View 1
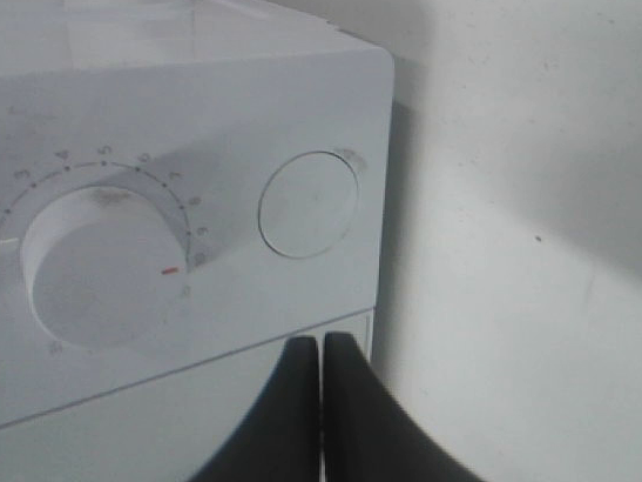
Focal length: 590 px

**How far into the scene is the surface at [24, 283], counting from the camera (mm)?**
145 millimeters

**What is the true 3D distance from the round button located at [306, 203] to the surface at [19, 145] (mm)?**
78 millimeters

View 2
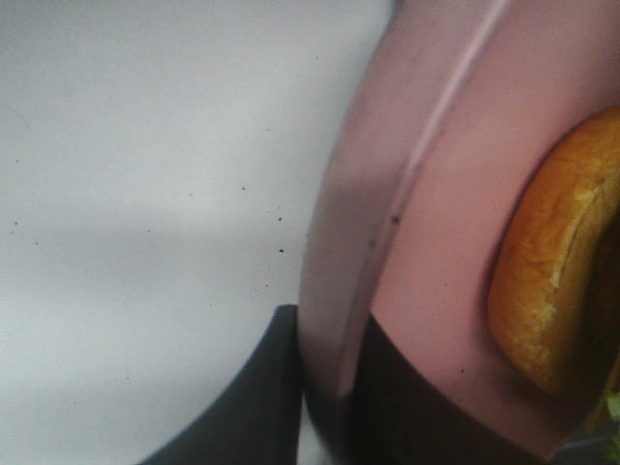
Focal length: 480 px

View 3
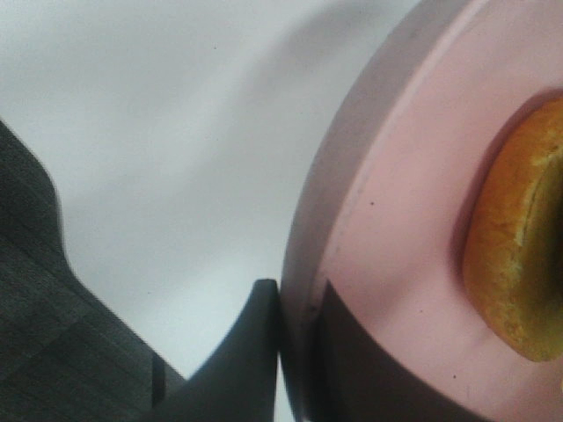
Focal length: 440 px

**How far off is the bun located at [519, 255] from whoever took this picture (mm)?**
140 millimeters

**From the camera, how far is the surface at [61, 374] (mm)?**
1012 millimeters

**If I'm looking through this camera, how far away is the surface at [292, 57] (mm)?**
215 millimeters

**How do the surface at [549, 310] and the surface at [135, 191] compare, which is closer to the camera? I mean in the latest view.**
The surface at [549, 310]

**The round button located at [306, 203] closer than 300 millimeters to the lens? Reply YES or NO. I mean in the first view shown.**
YES

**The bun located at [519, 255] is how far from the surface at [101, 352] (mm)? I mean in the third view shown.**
1086 millimeters

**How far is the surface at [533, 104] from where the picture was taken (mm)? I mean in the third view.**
149 millimeters

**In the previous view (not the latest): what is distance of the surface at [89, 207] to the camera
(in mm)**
171 millimeters

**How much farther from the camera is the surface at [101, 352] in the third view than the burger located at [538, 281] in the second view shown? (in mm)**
888 millimeters

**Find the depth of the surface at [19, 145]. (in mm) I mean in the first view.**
130 millimeters

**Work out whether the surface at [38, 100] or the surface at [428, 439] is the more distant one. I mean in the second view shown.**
The surface at [38, 100]

